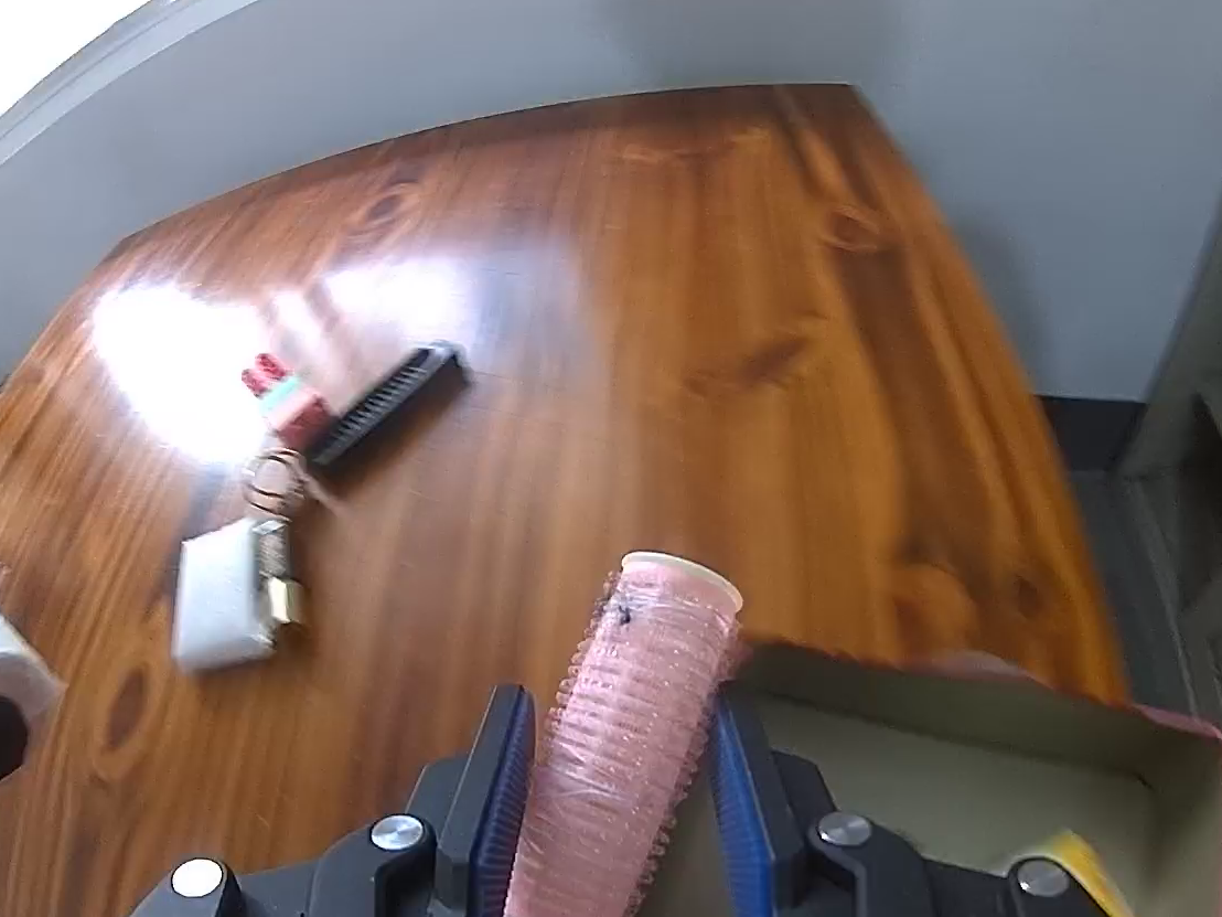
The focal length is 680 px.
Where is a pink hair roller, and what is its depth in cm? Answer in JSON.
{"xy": [620, 744], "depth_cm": 10.6}
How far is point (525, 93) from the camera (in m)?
0.659
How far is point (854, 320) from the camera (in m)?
0.342
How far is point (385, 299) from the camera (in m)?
0.431
